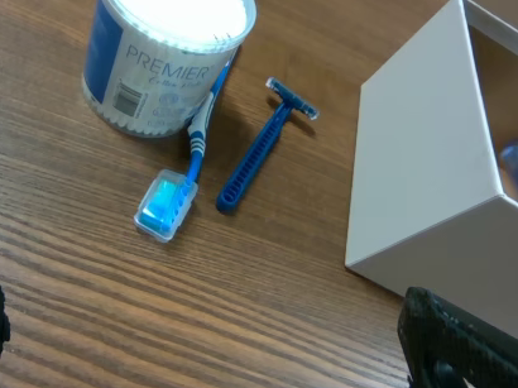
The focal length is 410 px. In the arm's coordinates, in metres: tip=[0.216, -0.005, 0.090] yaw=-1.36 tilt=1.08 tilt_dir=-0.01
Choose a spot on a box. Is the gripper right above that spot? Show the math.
Box: at (473, 85)
Spot straight below the gripper: (111, 365)
Error right in the image ≈ 0.158 m
Error up in the image ≈ 0.133 m
Image right, in the arm's axes = (cos(yaw), sin(yaw)) = (cos(-1.36), sin(-1.36)) = (0.209, -0.978)
Image up, in the arm's axes = (-sin(yaw), cos(yaw)) = (0.978, 0.209)
Move = error right * image right + error up * image up = 0.158 * (0.209, -0.978) + 0.133 * (0.978, 0.209) = (0.163, -0.127) m
Target = tip + move = (0.216, -0.005) + (0.163, -0.127) = (0.379, -0.132) m
Length of the move = sqrt(0.163^2 + (-0.127)^2) = 0.207 m
Lined up (within 0.02 m)? 0.207 >= 0.02, so no
